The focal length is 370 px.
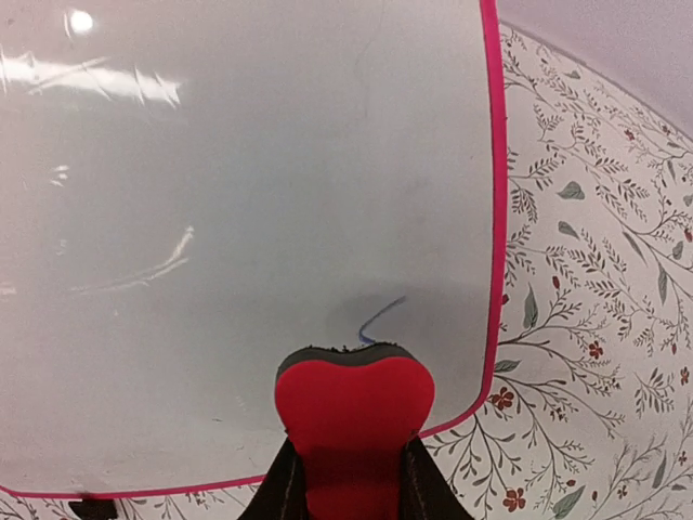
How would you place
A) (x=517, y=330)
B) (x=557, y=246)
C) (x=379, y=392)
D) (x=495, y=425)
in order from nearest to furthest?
1. (x=379, y=392)
2. (x=495, y=425)
3. (x=517, y=330)
4. (x=557, y=246)

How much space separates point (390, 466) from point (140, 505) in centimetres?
21.0

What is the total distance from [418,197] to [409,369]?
6.3 centimetres

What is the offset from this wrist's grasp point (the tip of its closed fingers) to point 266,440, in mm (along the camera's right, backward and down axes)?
(-41, -68, 36)

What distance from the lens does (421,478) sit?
69mm

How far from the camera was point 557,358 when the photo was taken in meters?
0.231

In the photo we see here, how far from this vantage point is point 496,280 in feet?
0.487

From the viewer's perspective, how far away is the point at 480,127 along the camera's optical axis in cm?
11.7

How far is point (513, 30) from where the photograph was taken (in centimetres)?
34.0

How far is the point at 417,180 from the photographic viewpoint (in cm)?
12.1

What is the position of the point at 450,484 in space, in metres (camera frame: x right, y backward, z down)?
(0.066, -0.200, 0.145)

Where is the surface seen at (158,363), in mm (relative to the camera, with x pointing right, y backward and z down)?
(-75, -128, 41)

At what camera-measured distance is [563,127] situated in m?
0.297

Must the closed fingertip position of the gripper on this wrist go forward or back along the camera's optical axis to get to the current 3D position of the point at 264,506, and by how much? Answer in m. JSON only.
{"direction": "back", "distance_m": 0.033}

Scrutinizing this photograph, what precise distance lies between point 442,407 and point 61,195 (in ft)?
0.629

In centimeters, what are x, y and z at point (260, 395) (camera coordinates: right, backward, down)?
(-3.7, -14.7, 5.8)

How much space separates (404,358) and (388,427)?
1.8 centimetres

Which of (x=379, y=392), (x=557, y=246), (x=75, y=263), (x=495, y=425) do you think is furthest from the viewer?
(x=557, y=246)

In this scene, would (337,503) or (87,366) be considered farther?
(87,366)

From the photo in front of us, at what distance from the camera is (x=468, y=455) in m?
0.207

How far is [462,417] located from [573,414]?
10.6cm

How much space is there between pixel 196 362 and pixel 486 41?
15.7 cm

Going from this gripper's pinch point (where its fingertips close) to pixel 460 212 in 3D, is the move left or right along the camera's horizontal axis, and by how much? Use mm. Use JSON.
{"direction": "right", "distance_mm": 40}

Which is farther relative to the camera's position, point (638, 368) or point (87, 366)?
point (638, 368)

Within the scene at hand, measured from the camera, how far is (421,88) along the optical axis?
0.107 m

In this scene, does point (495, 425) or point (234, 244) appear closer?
point (234, 244)

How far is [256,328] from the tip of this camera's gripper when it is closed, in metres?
0.058
